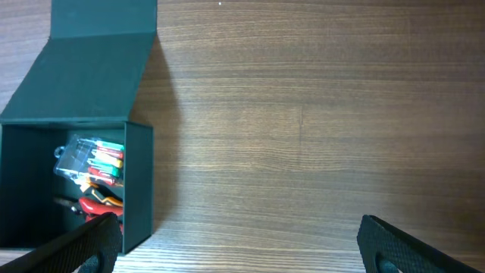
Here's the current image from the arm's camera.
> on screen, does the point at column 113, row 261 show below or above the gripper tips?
The point at column 113, row 261 appears below the gripper tips in the photo.
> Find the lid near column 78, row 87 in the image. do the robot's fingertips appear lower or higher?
The robot's fingertips are lower in the image.
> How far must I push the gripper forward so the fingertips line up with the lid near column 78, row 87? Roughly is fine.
29 cm in the pointing direction.
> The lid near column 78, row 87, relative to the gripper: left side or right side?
Left, as far as I can tell.
